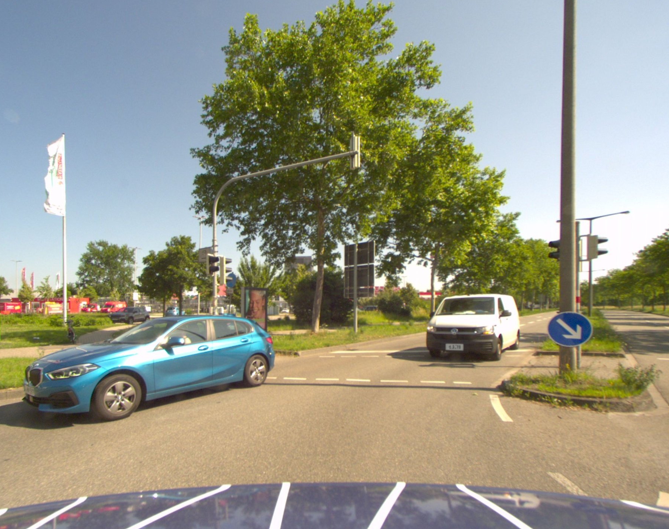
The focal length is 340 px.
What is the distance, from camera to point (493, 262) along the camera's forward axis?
129ft

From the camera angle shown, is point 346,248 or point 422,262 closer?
point 346,248

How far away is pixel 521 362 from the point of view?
10.3 m

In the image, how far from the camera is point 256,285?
822 inches

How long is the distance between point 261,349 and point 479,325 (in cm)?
665

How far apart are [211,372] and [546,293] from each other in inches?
3639

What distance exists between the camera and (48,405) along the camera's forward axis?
360 cm

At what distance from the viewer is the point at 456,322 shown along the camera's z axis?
422 inches

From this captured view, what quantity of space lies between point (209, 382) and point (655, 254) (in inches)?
2151

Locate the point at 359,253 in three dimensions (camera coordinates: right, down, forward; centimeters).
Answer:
(121, -50, 1886)

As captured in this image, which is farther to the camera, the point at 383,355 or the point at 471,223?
the point at 471,223

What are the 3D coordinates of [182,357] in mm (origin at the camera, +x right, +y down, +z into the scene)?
(-2439, 1471, 5008)

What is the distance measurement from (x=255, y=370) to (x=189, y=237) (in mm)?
22520

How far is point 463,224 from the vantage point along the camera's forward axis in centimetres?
2402

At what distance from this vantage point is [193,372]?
5093mm

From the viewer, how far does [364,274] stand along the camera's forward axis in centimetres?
1860

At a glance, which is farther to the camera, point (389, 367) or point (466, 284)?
point (466, 284)

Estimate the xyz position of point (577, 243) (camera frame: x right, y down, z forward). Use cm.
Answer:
(559, -39, 903)

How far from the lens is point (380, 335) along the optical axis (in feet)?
59.4

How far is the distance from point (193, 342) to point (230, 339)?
932mm

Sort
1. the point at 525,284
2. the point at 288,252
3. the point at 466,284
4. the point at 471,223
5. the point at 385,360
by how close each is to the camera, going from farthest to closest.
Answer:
the point at 525,284 → the point at 466,284 → the point at 471,223 → the point at 288,252 → the point at 385,360

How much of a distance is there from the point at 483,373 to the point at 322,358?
480 cm

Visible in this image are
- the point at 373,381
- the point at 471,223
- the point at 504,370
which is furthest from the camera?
the point at 471,223
